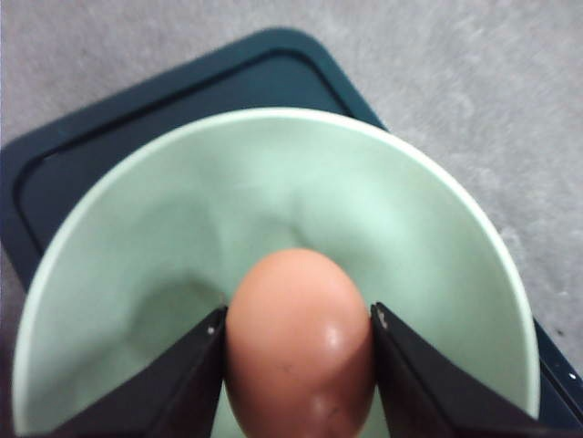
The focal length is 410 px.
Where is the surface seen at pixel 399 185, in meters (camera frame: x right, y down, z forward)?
(0.033, -0.011, 0.141)

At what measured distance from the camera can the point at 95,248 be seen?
0.396 ft

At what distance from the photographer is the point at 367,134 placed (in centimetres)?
13.3

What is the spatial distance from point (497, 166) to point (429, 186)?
96mm

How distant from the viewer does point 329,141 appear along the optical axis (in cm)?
13.8

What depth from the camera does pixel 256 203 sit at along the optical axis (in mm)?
157

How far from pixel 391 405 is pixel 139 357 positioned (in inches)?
3.43

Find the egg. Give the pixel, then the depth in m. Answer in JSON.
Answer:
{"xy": [301, 343], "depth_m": 0.095}

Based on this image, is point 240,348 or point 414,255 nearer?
point 240,348

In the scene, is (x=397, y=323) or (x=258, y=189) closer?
(x=397, y=323)

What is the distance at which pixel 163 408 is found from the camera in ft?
0.251

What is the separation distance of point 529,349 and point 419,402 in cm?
5.3

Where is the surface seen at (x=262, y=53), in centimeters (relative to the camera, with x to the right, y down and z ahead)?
(-2.0, -8.2, 20.6)

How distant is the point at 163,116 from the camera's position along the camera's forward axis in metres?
0.192

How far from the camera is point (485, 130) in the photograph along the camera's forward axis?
216 millimetres

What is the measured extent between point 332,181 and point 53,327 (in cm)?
9.7

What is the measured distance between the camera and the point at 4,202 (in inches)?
6.59

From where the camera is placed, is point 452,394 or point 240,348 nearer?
point 452,394
